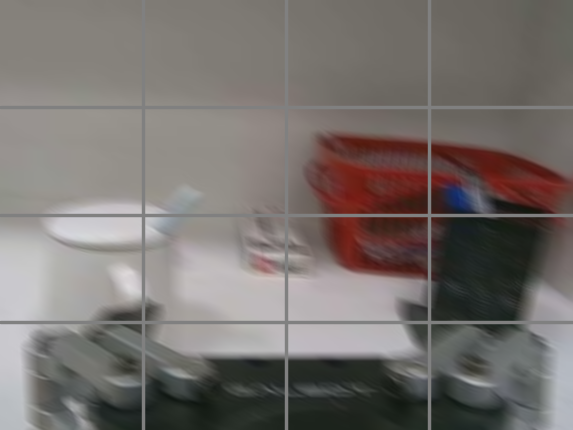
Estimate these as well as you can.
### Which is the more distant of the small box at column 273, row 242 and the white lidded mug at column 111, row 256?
The small box.

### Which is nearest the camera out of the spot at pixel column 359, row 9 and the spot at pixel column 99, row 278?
The spot at pixel column 99, row 278.

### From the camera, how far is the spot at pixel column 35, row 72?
585 mm.

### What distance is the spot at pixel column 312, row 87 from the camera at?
614 mm.

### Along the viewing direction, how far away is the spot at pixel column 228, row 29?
585 mm.

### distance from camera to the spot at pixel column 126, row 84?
597 mm.

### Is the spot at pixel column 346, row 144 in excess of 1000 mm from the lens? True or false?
False.

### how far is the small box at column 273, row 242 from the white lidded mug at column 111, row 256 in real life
236 mm.

